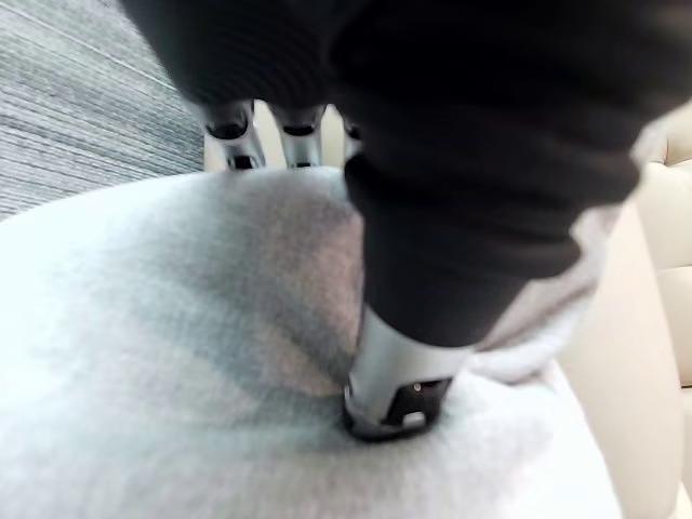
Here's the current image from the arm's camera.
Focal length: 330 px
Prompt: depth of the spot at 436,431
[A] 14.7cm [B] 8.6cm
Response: [B]

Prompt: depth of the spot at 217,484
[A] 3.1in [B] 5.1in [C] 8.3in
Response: [A]

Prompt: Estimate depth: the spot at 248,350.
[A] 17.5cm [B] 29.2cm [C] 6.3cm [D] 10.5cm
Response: [D]

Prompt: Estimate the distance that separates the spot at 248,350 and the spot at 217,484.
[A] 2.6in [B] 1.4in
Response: [B]

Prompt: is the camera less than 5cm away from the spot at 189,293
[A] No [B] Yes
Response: [A]

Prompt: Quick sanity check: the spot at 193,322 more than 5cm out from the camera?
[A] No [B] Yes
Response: [B]

